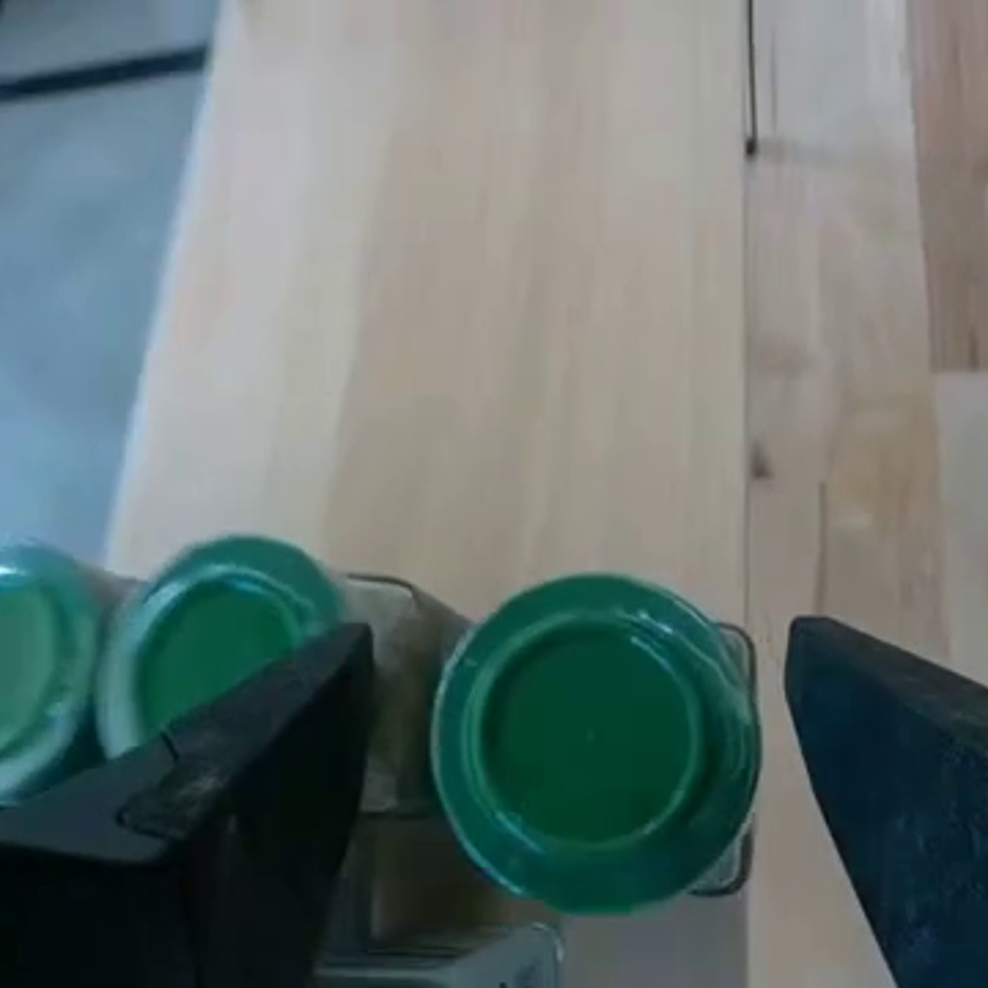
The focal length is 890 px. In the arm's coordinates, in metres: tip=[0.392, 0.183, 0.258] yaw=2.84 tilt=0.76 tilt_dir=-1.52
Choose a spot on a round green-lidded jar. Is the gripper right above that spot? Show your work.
Round green-lidded jar: at (594, 734)
Going straight down, the gripper lands at: (598, 665)
Error right in the picture ≈ -0.001 m
Error up in the picture ≈ -0.009 m
Picture right, in the arm's axes = (cos(yaw), sin(yaw)) = (cos(2.84), sin(2.84)) = (-0.955, 0.297)
Picture up, in the arm's axes = (-sin(yaw), cos(yaw)) = (-0.297, -0.955)
Move = error right * picture right + error up * picture up = -0.001 * (-0.955, 0.297) + (-0.009) * (-0.297, -0.955) = (0.004, 0.008) m
Target = tip + move = (0.392, 0.183) + (0.004, 0.008) = (0.396, 0.191) m
Length of the move = sqrt(0.004^2 + 0.008^2) = 0.009 m
Lined up (within 0.02 m)? 0.009 < 0.02, so yes
